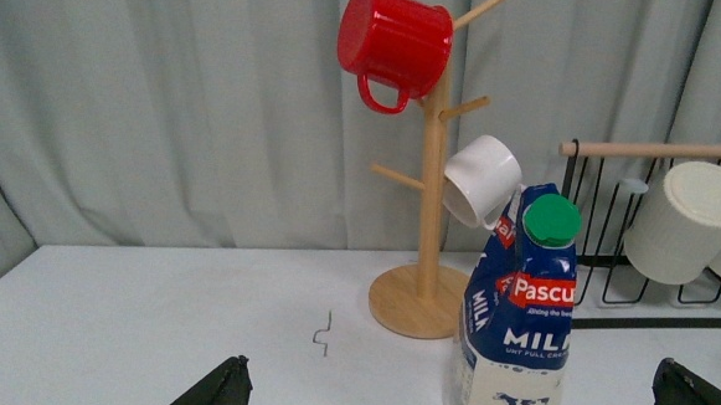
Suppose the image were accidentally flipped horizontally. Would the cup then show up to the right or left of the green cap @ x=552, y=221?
right
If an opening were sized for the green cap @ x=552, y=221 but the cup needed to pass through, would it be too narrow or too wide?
too narrow
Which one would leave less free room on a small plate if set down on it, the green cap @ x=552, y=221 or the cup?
the cup
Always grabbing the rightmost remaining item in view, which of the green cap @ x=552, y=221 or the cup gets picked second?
the cup
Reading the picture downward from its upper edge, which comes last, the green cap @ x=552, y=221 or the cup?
the green cap
